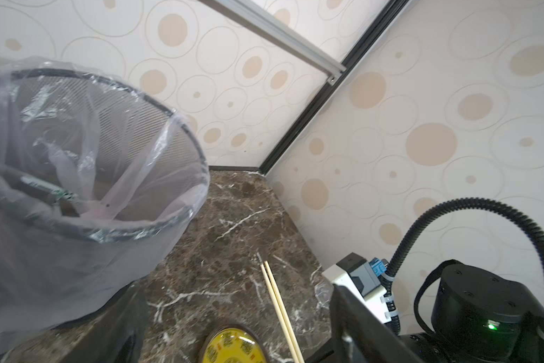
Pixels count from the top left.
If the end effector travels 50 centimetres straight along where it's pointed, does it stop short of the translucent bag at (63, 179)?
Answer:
No.
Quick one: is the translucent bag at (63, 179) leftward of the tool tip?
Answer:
Yes.
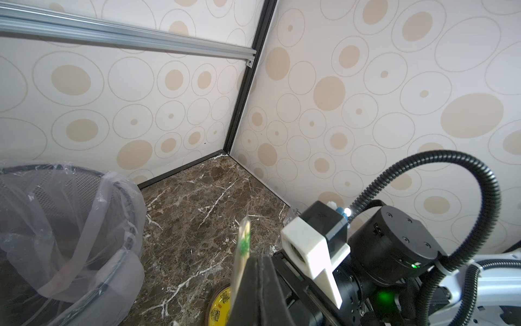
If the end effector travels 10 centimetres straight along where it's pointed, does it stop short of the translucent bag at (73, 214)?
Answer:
Yes.
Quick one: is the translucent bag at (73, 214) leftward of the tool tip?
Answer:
Yes.
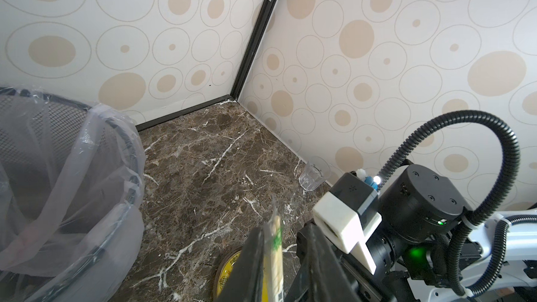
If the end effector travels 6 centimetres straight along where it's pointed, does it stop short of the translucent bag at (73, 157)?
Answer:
Yes.
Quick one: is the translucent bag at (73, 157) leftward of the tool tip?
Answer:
Yes.
